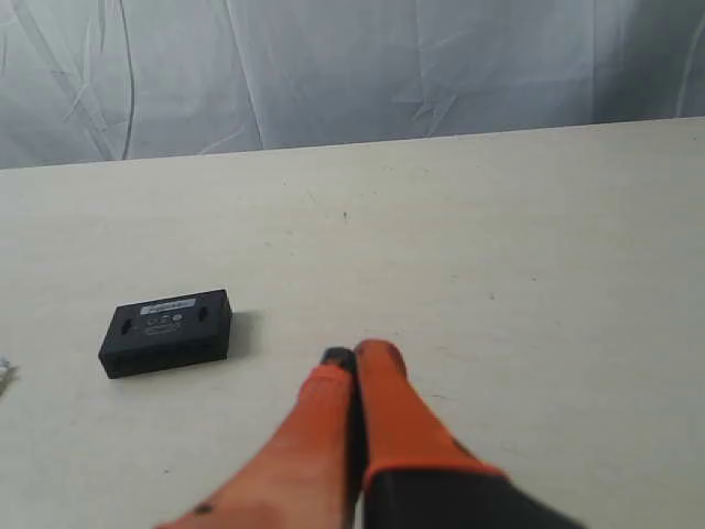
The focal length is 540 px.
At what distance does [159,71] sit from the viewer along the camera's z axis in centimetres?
78.6

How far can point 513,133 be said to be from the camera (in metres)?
0.664

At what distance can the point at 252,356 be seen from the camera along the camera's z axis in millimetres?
389

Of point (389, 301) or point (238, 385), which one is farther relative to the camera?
point (389, 301)

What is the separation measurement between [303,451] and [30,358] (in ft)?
1.344

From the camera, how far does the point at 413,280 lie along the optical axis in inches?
17.41

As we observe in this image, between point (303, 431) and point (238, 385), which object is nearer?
point (303, 431)

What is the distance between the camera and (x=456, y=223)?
50.8cm

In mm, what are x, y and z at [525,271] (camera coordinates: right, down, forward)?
(140, 23, 436)

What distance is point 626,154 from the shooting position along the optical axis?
0.585 meters

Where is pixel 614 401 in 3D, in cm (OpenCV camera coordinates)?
(15.6, 9.4, 32.5)

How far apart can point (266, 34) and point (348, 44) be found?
0.113 meters

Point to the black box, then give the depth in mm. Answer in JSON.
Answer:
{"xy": [165, 332], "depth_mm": 385}

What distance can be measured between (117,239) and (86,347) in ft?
0.534

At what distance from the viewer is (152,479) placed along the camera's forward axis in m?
0.311

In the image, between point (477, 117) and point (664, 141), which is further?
point (477, 117)

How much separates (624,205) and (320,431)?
0.495 m

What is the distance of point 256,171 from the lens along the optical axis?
2.156 feet
